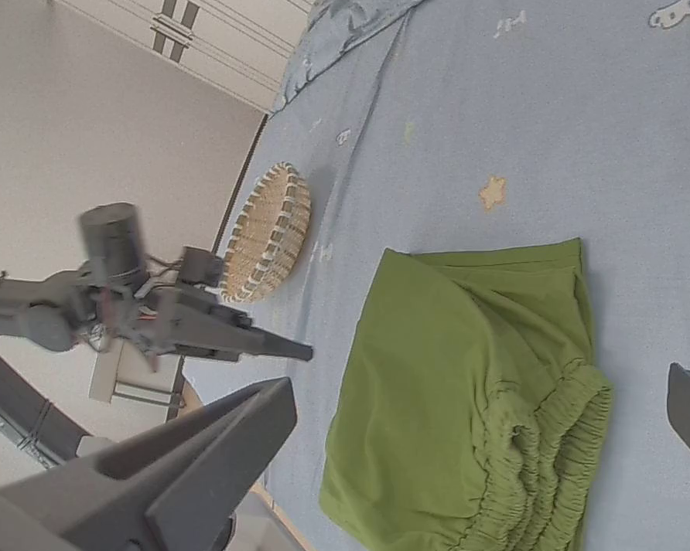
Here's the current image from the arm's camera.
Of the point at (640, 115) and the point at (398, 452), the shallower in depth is the point at (640, 115).
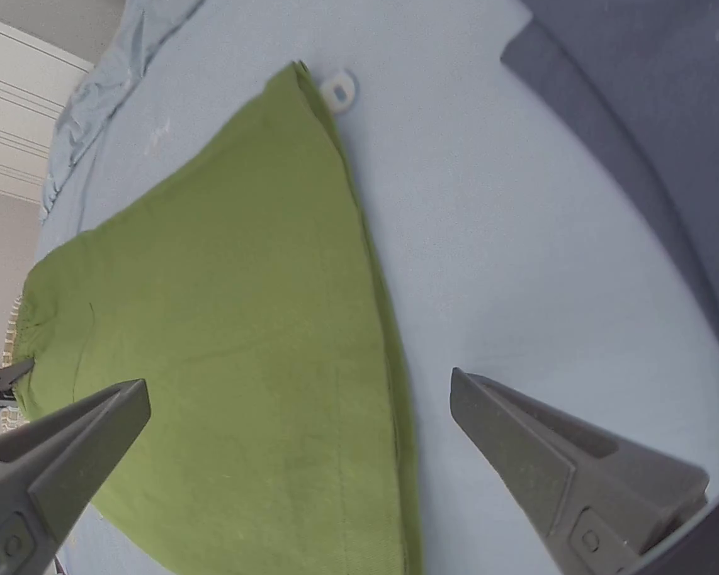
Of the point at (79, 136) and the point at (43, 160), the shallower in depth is the point at (79, 136).
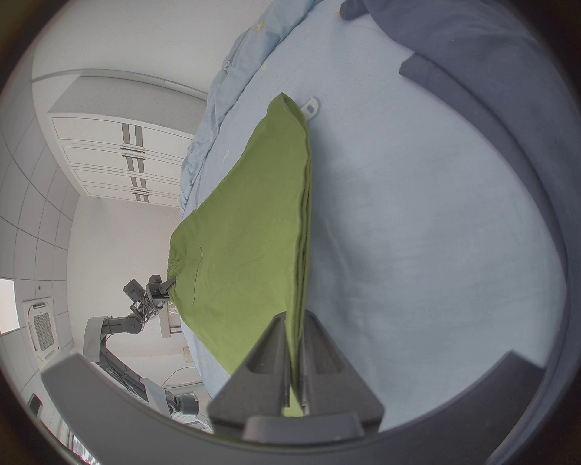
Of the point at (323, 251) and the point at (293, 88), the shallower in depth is the point at (323, 251).
